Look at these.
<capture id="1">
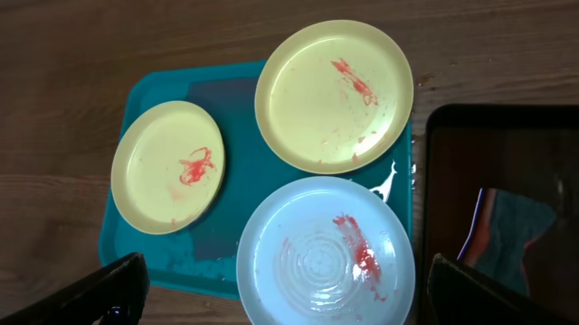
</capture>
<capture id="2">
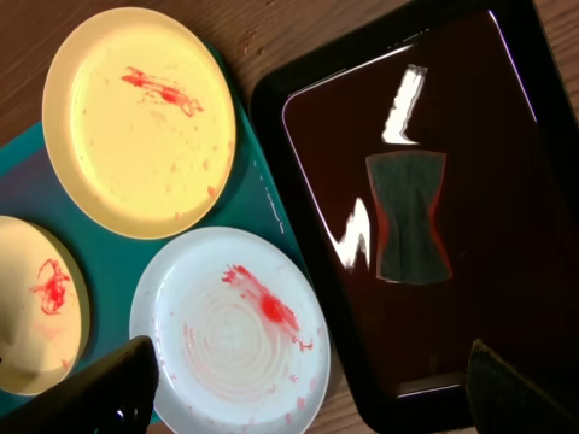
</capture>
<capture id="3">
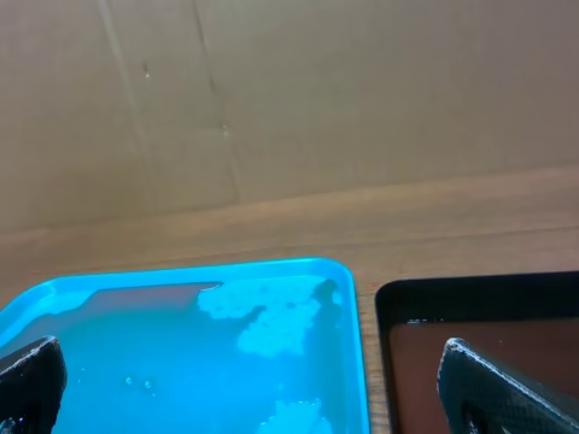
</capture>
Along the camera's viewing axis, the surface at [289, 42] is fifty-five centimetres out.
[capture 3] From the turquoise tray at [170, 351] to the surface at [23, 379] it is thirty-one centimetres.
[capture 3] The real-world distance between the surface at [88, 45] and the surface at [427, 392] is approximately sixty-three centimetres.
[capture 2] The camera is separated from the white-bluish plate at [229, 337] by thirty-three centimetres.
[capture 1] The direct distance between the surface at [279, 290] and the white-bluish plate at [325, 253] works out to seven centimetres.
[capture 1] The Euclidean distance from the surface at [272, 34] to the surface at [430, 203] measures thirty-one centimetres.
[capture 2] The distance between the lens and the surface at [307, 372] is thirty-one centimetres.
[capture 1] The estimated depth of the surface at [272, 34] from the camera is forty-three centimetres.
